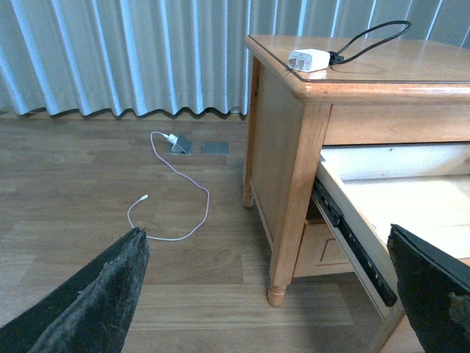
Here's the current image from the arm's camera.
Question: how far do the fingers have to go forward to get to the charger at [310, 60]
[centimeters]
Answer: Approx. 33.2 centimeters

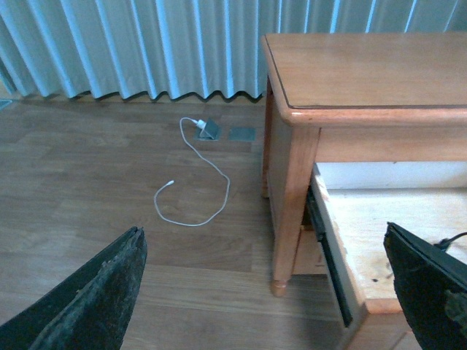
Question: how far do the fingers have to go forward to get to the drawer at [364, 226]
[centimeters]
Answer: Approx. 30.1 centimeters

